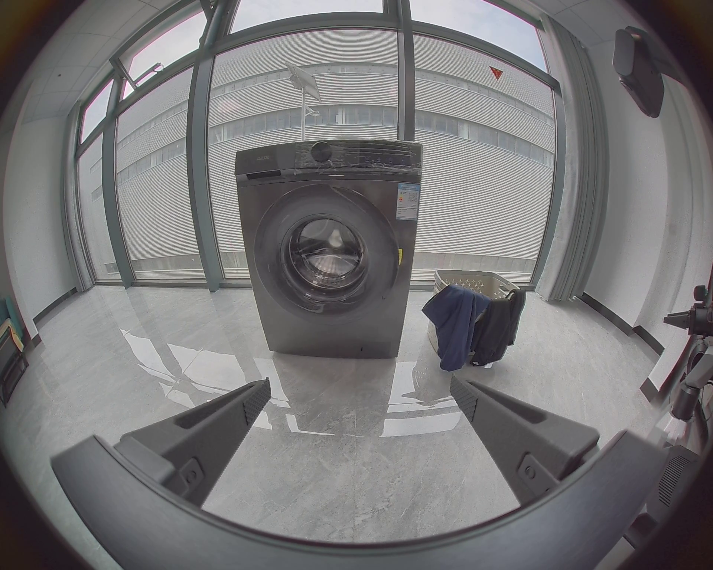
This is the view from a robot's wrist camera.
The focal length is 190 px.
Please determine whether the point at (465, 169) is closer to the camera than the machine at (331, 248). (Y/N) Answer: N.
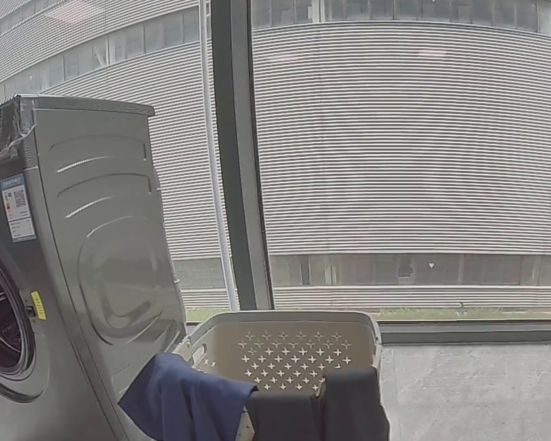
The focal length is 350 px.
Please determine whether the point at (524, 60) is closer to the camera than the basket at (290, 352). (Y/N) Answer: N.
